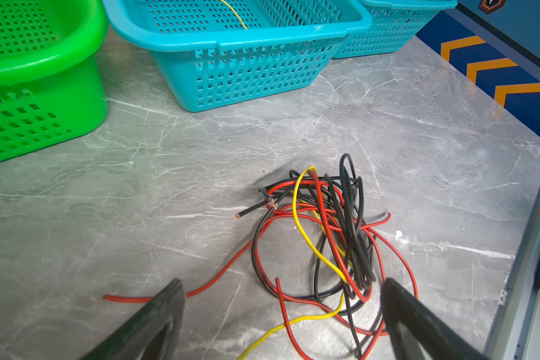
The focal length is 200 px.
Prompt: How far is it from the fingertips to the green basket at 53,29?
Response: 388 mm.

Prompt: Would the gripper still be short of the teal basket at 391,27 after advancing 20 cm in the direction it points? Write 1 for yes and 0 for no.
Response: 1

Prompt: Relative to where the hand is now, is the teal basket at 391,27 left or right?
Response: I'm going with right.

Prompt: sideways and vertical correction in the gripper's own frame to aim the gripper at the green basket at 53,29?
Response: Move the gripper 283 mm left and 125 mm up.

